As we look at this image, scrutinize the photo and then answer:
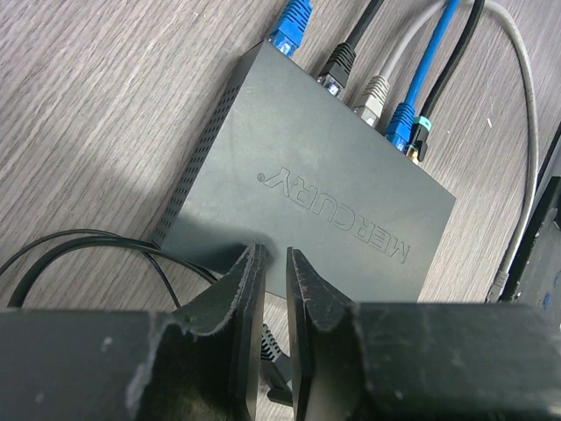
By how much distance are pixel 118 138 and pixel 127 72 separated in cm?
2.8

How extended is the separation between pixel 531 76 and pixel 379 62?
179 millimetres

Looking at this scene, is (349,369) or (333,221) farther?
(333,221)

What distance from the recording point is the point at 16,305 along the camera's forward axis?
0.131 meters

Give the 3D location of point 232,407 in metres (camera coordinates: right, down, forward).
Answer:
(-0.010, 0.041, 0.071)

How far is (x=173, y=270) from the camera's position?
0.162 meters

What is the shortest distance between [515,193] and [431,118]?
5.40 inches

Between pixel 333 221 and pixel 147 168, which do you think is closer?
pixel 147 168

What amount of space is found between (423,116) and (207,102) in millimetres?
138

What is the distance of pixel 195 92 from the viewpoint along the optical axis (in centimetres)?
15.9

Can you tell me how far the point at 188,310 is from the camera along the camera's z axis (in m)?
0.080

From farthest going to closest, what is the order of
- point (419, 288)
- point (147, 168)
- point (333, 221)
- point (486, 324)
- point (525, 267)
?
1. point (525, 267)
2. point (419, 288)
3. point (333, 221)
4. point (147, 168)
5. point (486, 324)

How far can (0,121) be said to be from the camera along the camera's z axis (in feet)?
0.409

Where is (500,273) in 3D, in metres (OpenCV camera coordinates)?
(0.203, 0.056, 0.315)

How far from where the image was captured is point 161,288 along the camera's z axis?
16.0 centimetres

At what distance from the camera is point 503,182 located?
0.299m

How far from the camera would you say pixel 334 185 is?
0.173 m

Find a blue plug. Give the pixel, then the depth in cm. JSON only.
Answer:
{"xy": [293, 24], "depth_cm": 16.1}
